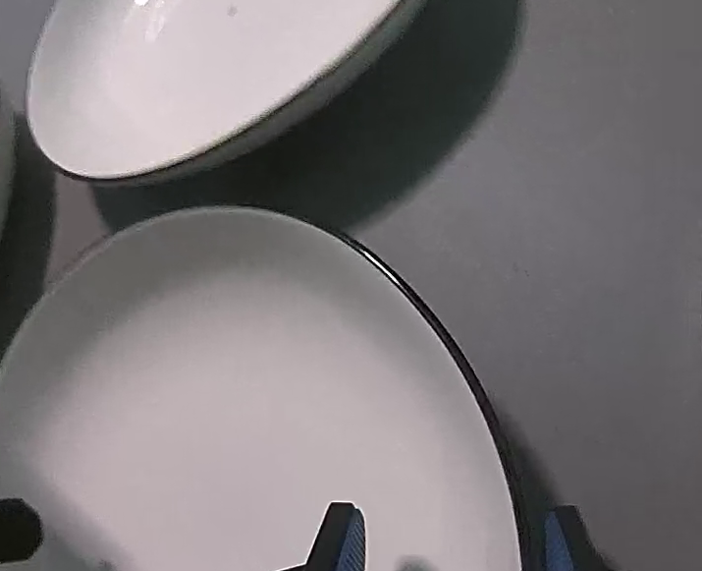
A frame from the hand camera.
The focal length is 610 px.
Verify: the point at x=333, y=358 has smaller depth from the camera than the point at x=0, y=65.
yes
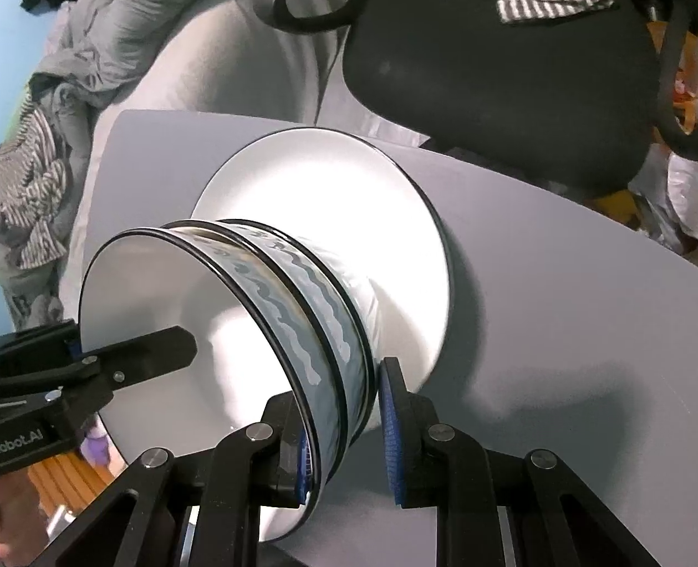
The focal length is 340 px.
Verify: the point at x=454, y=450 has smaller depth from the camera than the point at x=104, y=54.
yes
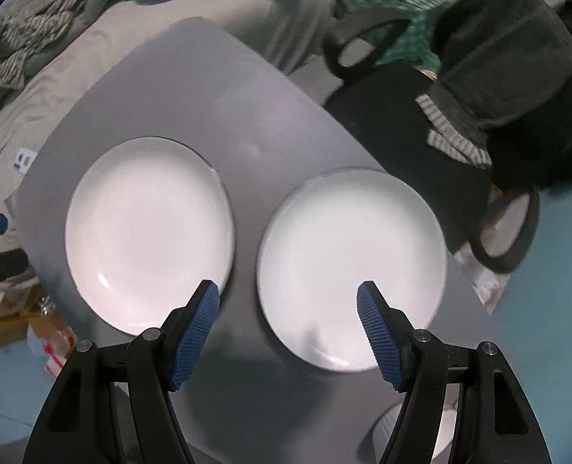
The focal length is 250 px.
Verify: the point at x=474, y=259 has smaller depth from the camera than the point at x=223, y=92.
no
